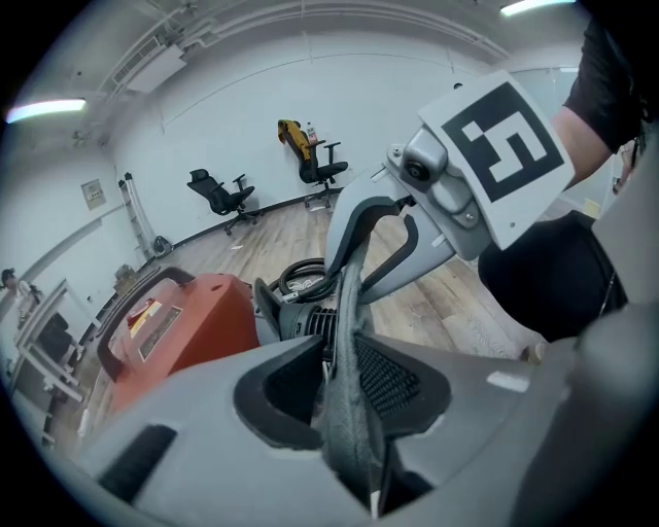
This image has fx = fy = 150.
Pixel column 380, row 275 is it farther from camera than pixel column 390, row 326? Reply YES or NO. NO
Estimate how far from the lens pixel column 335, row 191 is. Reply in plain English. Depth: 2.18 m.
how far away is pixel column 287, row 121 from pixel column 195, row 219
Reply in plain English. It comes to 2.44 m.
Give the depth of pixel column 467, row 207 relative to the camera. Reply in plain English. The depth is 0.08 m.
